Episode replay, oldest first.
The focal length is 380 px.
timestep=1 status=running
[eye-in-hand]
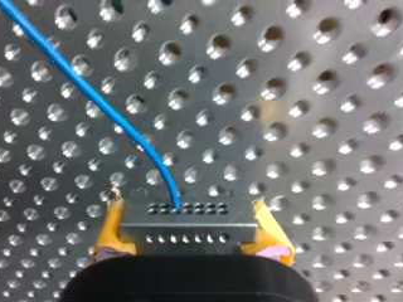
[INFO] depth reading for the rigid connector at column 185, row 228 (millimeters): 113
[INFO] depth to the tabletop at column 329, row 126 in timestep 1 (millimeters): 164
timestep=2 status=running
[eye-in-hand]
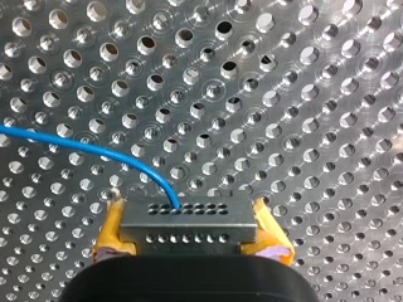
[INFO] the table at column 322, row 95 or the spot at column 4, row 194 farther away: spot at column 4, row 194
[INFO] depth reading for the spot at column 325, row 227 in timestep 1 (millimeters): 194
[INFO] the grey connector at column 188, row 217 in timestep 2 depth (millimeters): 116
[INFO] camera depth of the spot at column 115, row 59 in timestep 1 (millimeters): 160
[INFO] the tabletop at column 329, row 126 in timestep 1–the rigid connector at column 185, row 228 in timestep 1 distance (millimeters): 85
